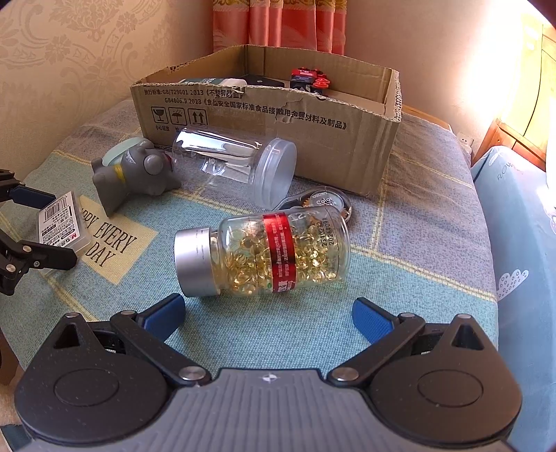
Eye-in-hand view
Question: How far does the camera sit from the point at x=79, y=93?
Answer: about 0.286 m

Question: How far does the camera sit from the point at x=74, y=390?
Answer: about 0.039 m

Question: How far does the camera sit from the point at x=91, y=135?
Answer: about 0.280 m

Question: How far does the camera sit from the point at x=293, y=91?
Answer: about 0.160 m

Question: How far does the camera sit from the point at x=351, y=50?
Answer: about 0.797 m

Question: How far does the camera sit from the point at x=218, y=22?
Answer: about 0.444 m

